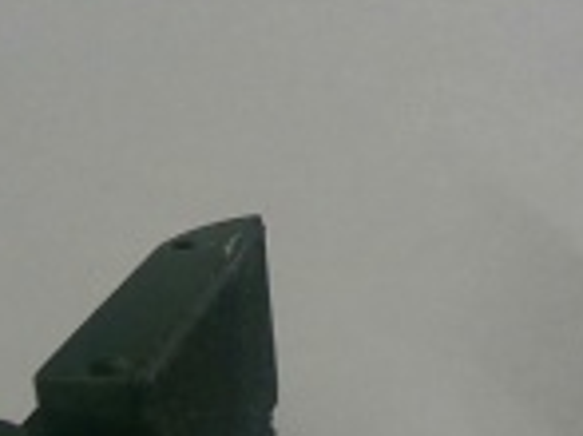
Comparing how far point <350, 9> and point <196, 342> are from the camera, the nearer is point <196, 342>.
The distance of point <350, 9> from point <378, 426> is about 3.8 inches.
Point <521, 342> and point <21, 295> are 4.3 inches apart.
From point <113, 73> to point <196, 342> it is 5.8 inches.
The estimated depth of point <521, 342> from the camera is 5.6 inches.
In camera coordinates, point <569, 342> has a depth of 5.5 inches.
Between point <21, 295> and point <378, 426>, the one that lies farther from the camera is point <21, 295>.
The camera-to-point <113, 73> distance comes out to 8.6 inches.
